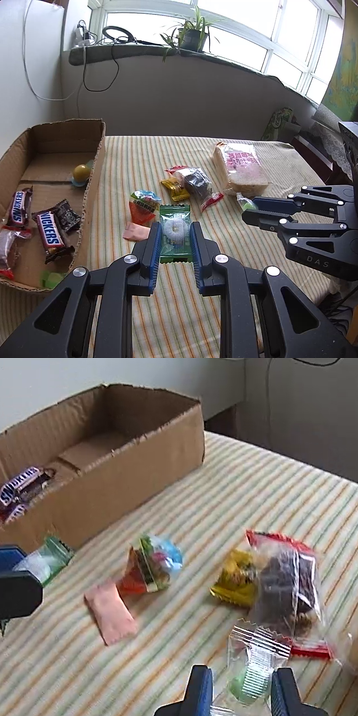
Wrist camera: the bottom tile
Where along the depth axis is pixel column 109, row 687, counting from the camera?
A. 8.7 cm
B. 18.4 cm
B.
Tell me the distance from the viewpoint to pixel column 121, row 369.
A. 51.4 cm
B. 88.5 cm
A.
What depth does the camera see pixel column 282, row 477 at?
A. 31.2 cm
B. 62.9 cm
A.
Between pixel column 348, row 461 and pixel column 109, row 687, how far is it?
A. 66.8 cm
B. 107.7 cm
A.
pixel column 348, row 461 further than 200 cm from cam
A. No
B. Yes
A.
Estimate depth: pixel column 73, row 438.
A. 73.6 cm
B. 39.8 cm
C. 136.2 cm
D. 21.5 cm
B.
